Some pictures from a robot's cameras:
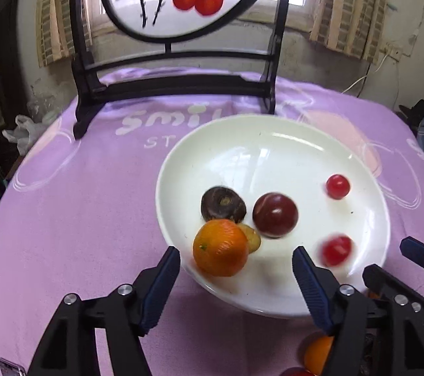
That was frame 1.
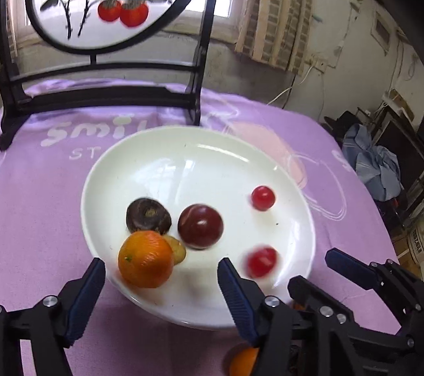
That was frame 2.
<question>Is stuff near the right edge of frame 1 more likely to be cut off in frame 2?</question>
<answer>no</answer>
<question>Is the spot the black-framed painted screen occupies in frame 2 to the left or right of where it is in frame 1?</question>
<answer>left</answer>
